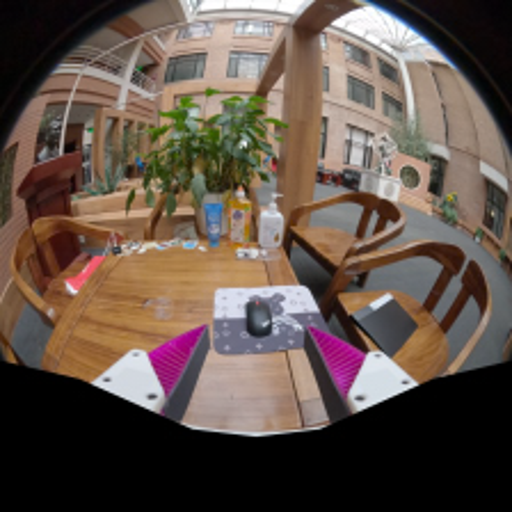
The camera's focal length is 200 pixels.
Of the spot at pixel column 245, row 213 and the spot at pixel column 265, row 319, the spot at pixel column 245, row 213 is higher.
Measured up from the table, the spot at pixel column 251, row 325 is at 2.2 centimeters.
